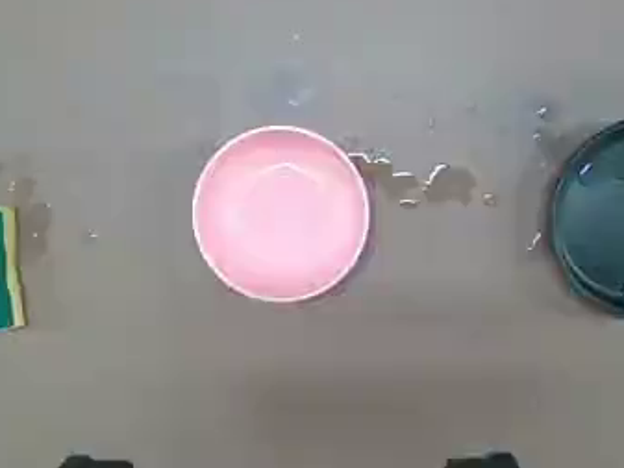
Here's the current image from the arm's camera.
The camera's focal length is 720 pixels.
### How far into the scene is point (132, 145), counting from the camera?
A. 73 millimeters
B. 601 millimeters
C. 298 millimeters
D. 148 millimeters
B. 601 millimeters

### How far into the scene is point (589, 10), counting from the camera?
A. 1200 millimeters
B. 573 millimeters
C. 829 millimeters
B. 573 millimeters

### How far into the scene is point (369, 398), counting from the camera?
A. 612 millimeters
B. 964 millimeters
A. 612 millimeters

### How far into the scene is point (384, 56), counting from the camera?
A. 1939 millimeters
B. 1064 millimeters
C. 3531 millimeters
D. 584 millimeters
D. 584 millimeters

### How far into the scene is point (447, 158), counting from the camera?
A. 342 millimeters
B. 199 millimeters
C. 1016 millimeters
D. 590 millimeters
D. 590 millimeters

